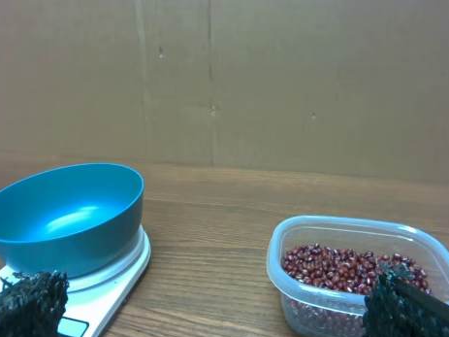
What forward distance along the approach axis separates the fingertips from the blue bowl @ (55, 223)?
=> 259 mm forward.
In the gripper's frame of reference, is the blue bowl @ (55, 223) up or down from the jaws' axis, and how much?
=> 150 mm down.
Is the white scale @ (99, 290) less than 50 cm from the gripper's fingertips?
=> Yes.
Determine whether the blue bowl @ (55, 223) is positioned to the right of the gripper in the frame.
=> No.
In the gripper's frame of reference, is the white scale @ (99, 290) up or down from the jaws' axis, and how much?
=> 170 mm down.
